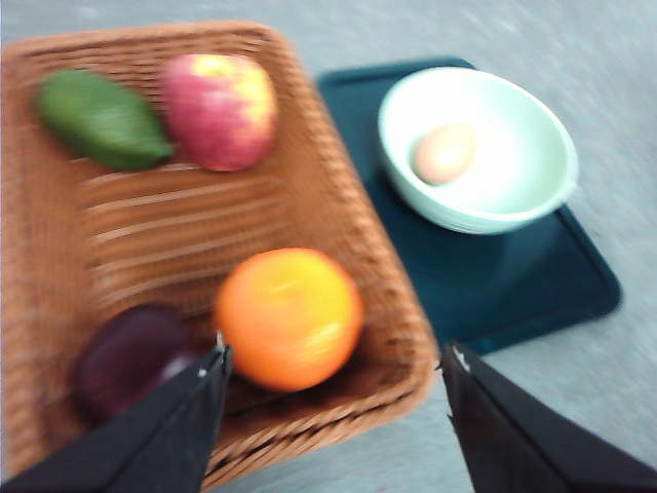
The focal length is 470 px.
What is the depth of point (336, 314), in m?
0.23
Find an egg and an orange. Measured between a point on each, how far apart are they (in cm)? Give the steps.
Egg: at (446, 151), depth: about 35.6 cm
Orange: at (288, 313), depth: about 23.1 cm
Difference in the image plane: about 14.9 cm
Depth difference = 35.6 - 23.1 = 12.5 cm
Distance = sqrt(difference in the image plane^2 + depth difference^2) = sqrt(14.9^2 + 12.5^2) = 19.4 cm
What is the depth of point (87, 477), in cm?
7.1
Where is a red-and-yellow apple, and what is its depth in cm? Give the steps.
Position in the image: (220, 97)
Opposite edges: (220, 55), (220, 169)
Span in the image = 169 - 55 = 114 px
Physical span: about 7.4 cm
Depth = focal length * physical span / span in the image = 470 * 7.4 / 114 = 30.5 cm
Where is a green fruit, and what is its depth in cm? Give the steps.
Position in the image: (99, 117)
Opposite edges: (88, 156), (122, 86)
Span in the image = sqrt((122 - 88)^2 + (156 - 86)^2) = 78 px
Physical span: about 5.1 cm
Depth = focal length * physical span / span in the image = 470 * 5.1 / 78 = 30.7 cm
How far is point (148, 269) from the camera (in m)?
0.30
